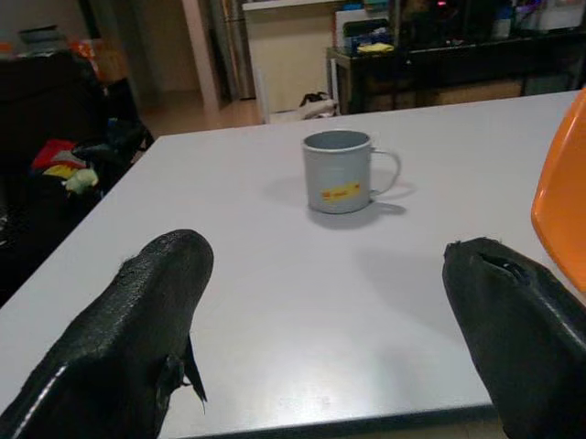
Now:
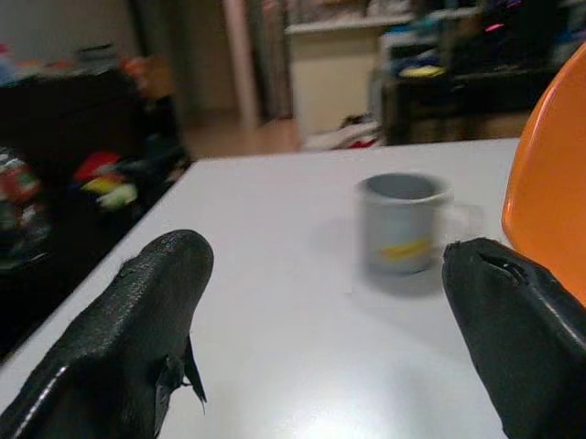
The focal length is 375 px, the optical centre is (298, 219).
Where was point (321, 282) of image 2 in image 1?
[278, 225]
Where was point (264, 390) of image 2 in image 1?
[230, 303]
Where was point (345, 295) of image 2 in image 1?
[298, 233]
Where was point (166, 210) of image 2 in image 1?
[133, 180]
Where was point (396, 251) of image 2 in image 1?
[339, 193]
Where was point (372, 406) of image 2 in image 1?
[317, 305]
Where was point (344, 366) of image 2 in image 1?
[296, 281]
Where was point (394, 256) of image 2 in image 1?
[337, 197]
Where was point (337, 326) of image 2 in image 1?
[290, 255]
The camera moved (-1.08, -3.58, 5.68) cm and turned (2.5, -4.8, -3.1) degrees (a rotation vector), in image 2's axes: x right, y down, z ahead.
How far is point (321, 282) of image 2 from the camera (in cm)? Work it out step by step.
Match in image 1: (278, 225)
Lens distortion: small
Without the rotation = (278, 225) rotated by (-2.5, 4.8, 3.1) degrees = (309, 241)
Disparity in y = 241 - 282 = -41 px
Pixels from centre = 241 - 219 = 22 px
Depth = (focal length * move down - pixels from centre * move ahead) / disparity = (375 * (-3.58) - 22 * 5.68) / (-41) = (-1342.5 - 124.96) / (-41) = -1467.46 / (-41) = 35.8 cm
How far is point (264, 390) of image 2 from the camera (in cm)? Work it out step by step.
Match in image 1: (230, 303)
Lens distortion: small
Without the rotation = (230, 303) rotated by (-2.5, 4.8, 3.1) degrees = (257, 316)
Disparity in y = 316 - 390 = -74 px
Pixels from centre = 316 - 219 = 97 px
Depth = (focal length * move down - pixels from centre * move ahead) / disparity = (375 * (-3.58) - 97 * 5.68) / (-74) = (-1342.5 - 550.96) / (-74) = -1893.46 / (-74) = 25.6 cm
